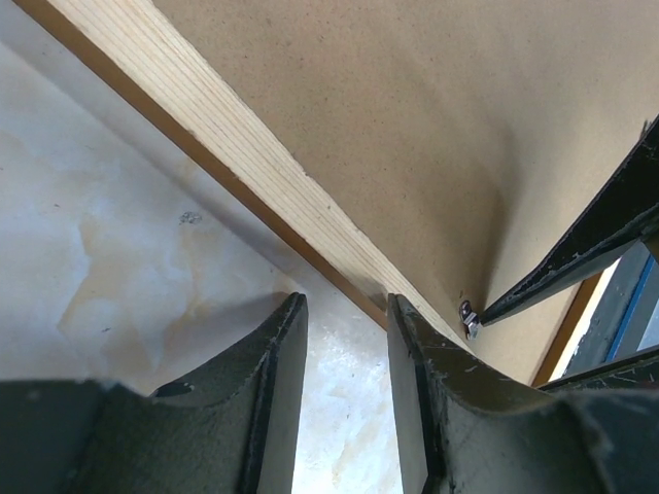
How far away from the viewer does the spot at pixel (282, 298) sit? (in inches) 5.9 inches
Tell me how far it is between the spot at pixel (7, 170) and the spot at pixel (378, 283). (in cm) 10.6 centimeters
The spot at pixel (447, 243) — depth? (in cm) 19.0 centimeters
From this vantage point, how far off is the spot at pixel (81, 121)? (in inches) 4.1 inches
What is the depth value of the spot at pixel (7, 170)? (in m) 0.098 meters
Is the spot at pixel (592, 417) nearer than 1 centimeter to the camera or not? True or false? false
